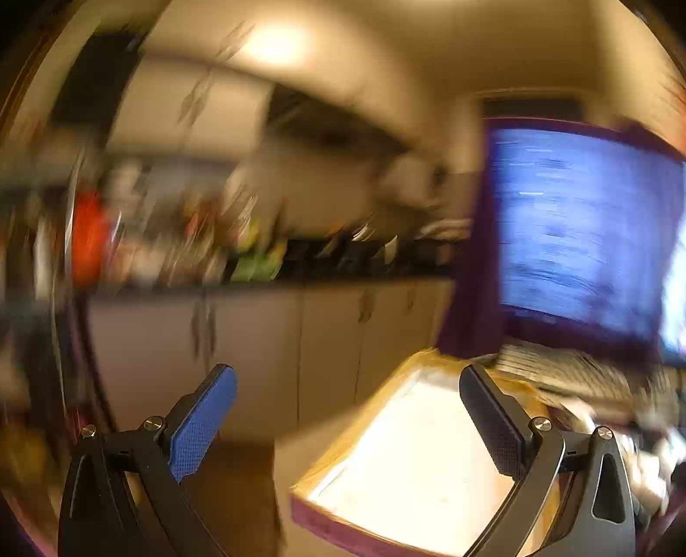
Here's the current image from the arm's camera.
1. What's the camera depth reading for the point at (231, 238)?
around 95.4 cm
2. Estimate the camera's range to the point at (297, 250).
around 125.0 cm
3. Say which is more distant from the camera: the point at (153, 279) or the point at (459, 492).
the point at (153, 279)
4. Work out whether the point at (136, 176) or the point at (416, 281) is the more distant one.
the point at (416, 281)
5. Checking: how far is the point at (213, 192) from the point at (297, 250)?
around 49.6 cm
6. what is distance of the point at (213, 192) to the camera
around 110.9 cm
7. The point at (136, 176) and the point at (153, 279): distance?
around 52.6 cm
